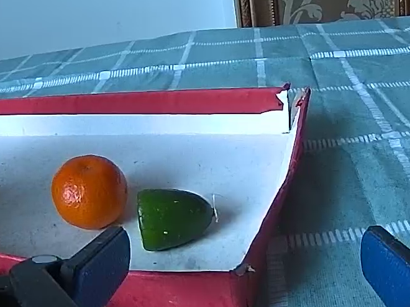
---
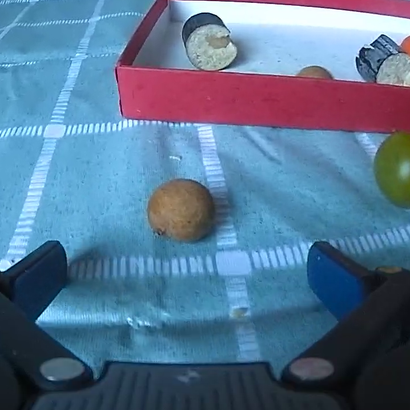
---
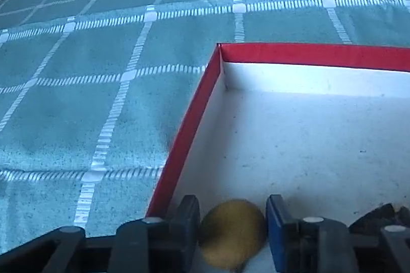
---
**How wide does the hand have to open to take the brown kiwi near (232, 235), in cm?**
3.1

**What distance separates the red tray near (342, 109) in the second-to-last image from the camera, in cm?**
22.6

